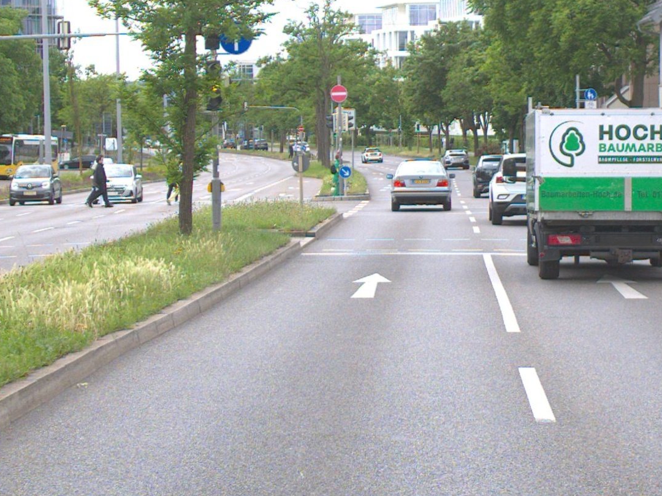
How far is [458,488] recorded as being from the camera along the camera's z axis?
9805mm

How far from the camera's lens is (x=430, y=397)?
13.4 m

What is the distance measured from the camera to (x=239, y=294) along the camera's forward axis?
73.4ft

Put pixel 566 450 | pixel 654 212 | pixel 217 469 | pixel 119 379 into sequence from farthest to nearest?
pixel 654 212
pixel 119 379
pixel 566 450
pixel 217 469

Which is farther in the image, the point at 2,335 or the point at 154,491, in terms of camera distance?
the point at 2,335

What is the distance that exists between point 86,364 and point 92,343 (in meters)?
0.75

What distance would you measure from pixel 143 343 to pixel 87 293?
782 millimetres

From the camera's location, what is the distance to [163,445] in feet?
36.5

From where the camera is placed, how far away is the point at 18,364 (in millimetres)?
12866

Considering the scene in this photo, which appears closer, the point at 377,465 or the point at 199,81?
the point at 377,465

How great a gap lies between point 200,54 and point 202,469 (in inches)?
844

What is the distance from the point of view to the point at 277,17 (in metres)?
31.5

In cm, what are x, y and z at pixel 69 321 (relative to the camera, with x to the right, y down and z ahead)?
(-194, 54, 1560)

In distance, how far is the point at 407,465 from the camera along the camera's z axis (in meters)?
10.5

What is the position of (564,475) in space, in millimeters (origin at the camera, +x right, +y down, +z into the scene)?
(1135, 1099, 10238)

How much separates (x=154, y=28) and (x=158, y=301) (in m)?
11.1

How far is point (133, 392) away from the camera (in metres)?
13.5

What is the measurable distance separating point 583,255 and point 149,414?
44.6ft

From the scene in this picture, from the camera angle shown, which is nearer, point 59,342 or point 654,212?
point 59,342

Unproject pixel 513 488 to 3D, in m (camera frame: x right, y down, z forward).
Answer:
(0.86, 1.12, 9.87)

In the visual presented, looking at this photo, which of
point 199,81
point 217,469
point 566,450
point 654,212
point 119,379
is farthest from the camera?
point 199,81

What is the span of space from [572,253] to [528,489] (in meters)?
15.4

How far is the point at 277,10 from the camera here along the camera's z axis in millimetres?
31470
